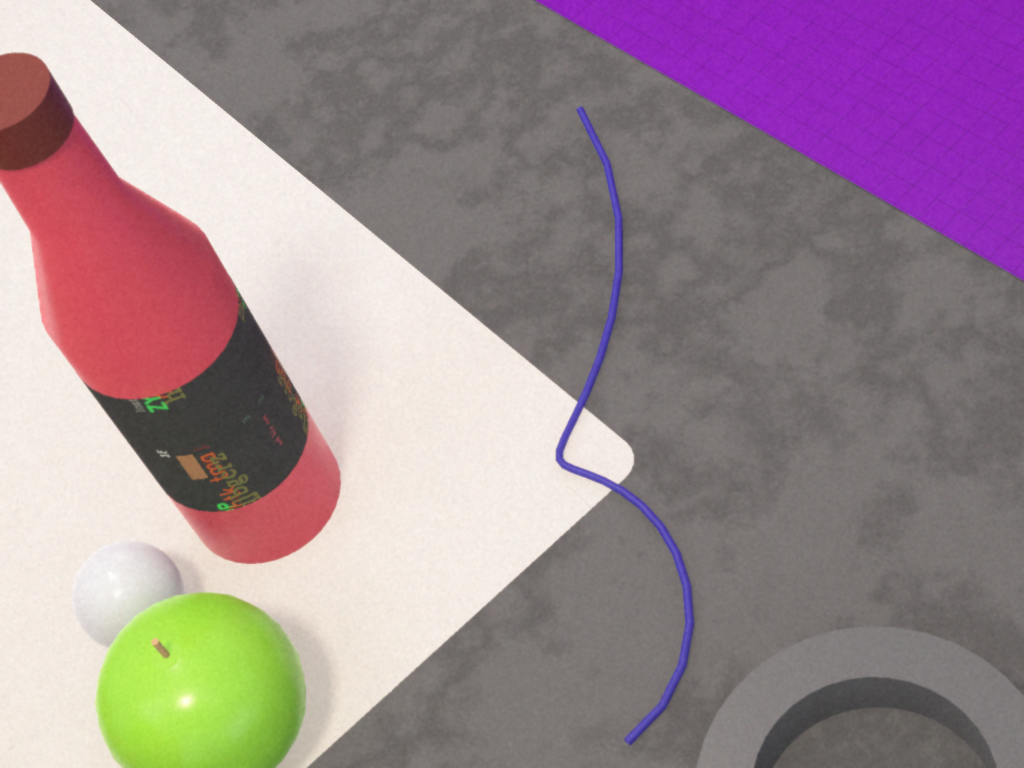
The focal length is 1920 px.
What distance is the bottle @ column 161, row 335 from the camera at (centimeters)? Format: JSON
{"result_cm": 60.3}
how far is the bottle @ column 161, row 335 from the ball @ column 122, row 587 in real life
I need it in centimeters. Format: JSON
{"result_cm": 11.8}
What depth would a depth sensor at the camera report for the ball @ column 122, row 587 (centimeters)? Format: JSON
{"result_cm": 67.7}
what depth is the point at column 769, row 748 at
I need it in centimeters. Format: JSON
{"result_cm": 61.7}
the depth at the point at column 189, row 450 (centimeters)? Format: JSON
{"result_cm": 65.0}
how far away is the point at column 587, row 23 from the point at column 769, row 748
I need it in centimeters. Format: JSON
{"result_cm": 152.2}
